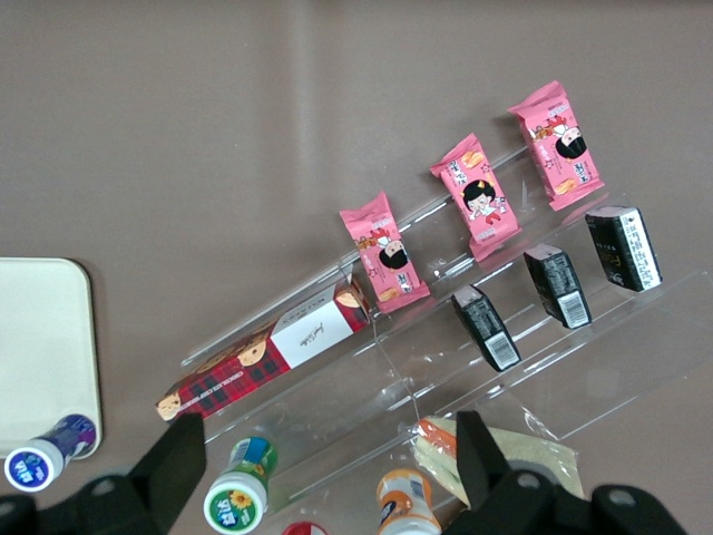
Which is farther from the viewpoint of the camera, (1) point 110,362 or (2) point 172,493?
(1) point 110,362

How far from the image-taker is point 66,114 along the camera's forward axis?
0.51m

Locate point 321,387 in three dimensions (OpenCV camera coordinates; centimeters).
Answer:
(-5.1, 15.2, 54.6)

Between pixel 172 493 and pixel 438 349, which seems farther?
pixel 438 349

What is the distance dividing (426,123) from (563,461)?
37.4 centimetres

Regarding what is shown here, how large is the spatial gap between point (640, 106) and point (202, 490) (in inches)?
28.61

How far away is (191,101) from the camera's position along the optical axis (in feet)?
1.64

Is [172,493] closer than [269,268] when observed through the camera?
Yes

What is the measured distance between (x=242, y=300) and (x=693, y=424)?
0.60m

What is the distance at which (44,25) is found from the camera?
490 mm

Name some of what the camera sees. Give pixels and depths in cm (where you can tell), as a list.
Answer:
- sandwich (523,460)
- tray (39,347): 54.6 cm

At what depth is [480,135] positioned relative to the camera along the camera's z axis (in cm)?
50.0

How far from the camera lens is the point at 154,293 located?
53.5cm

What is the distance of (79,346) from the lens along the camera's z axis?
0.54m

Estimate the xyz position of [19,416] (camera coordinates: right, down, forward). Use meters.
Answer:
(-0.450, 0.195, 0.560)

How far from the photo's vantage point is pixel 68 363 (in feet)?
1.80

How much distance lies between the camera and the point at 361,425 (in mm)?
552

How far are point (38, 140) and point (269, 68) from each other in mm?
292
